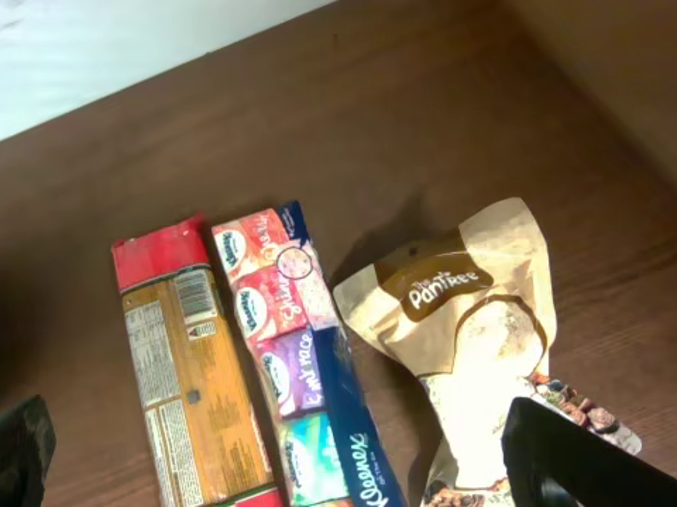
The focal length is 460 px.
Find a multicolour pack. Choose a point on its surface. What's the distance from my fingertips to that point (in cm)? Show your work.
Where the fingertips would meet: pixel (278, 419), depth: about 9.5 cm
Multicolour pack: pixel (337, 469), depth: about 27.9 cm
Forward = object depth - fingertip depth = 27.9 - 9.5 = 18.4 cm
Right of the fingertips: about 3.6 cm
Down from the fingertips: about 9.9 cm
Total distance = sqrt(forward^2 + right^2 + down^2) = sqrt(18.4^2 + 3.6^2 + 9.9^2) = 21.2 cm
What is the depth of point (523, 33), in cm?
47.5
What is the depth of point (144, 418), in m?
0.345
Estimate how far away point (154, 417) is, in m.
0.342
